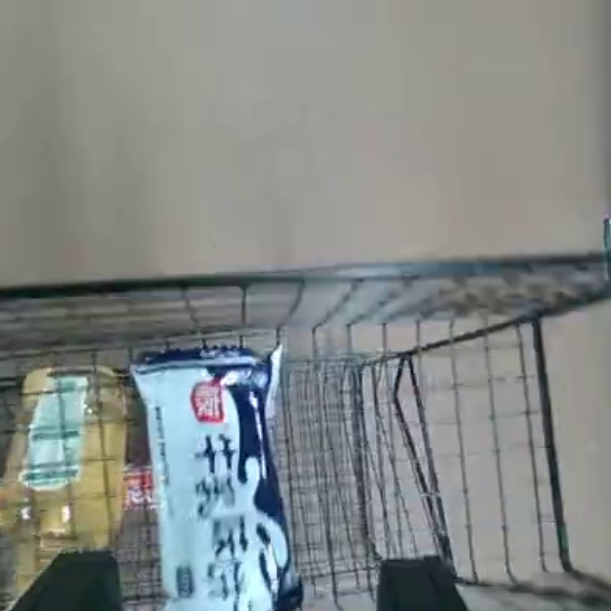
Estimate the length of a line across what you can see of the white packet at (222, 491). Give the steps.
Real size ≈ 3.9 cm
Endpoints: (157, 497), (278, 487)
Size in the image = √((278 - 157)² + (497 - 487)²) = 121 px
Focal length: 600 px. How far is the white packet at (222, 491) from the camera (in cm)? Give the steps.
Distance from the camera = focal length · real size / size in the image = 600 · 3.9 / 121 = 19.3 cm
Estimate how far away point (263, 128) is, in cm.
56.9
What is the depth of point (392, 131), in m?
0.582
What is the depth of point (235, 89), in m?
0.567
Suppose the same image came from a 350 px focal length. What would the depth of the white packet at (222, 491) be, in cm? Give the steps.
Distance from the camera = focal length · real size / size in the image = 350 · 3.9 / 121 = 11.3 cm
